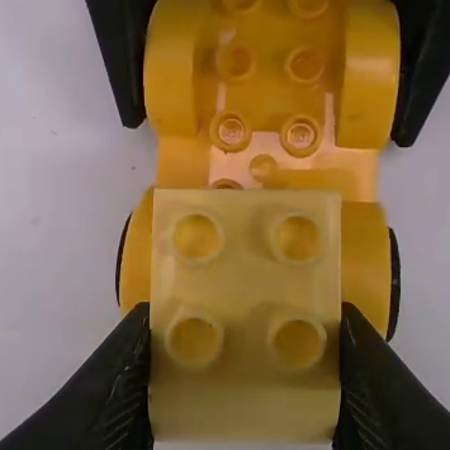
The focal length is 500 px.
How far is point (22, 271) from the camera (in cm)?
13.8
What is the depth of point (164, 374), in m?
0.082
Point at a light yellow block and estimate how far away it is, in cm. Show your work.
Location: (246, 261)
Edge pixels: (151, 314), (340, 316)
Apparent span = √((340 − 151)² + (316 − 314)²) = 189 px
True span ≈ 3.2 cm
Depth = focal length × true span / apparent span = 500 × 3.2 / 189 = 8.5 cm
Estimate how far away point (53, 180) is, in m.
0.140
